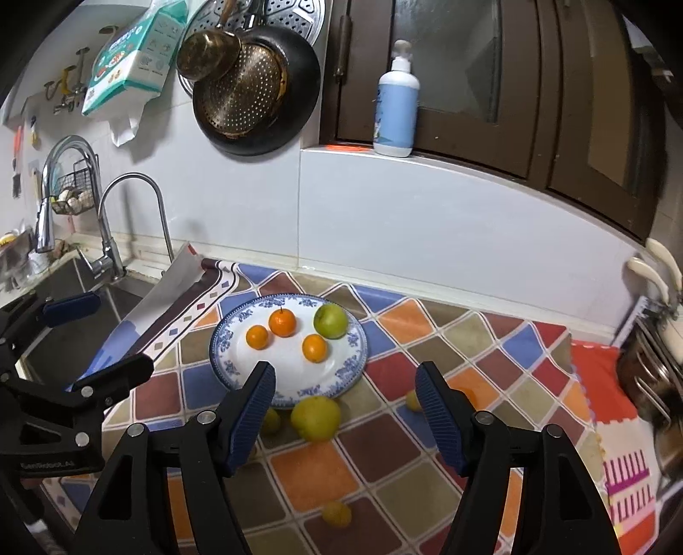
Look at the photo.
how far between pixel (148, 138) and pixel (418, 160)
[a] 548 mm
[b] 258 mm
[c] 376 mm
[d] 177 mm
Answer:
a
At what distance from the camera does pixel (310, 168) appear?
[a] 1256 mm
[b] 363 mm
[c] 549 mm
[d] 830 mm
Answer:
b
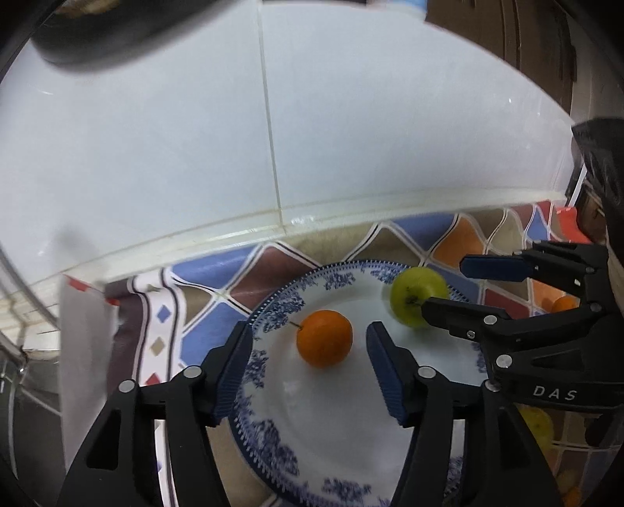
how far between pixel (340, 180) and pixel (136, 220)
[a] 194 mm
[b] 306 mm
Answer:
a
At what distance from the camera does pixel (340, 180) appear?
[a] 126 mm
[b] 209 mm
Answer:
b
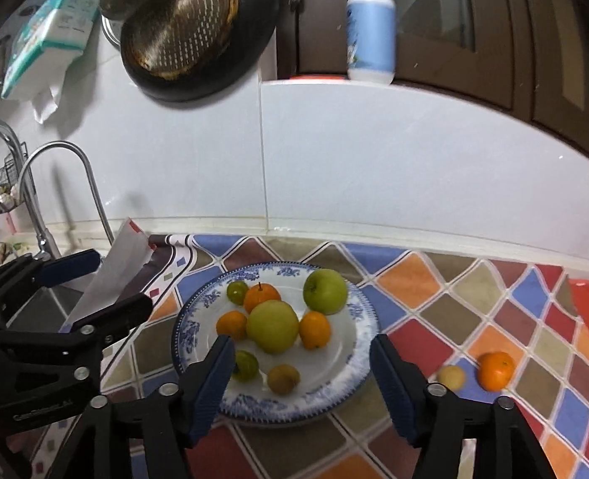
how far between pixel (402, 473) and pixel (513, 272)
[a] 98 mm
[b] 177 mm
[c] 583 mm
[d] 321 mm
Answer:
d
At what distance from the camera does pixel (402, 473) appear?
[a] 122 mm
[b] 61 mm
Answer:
a
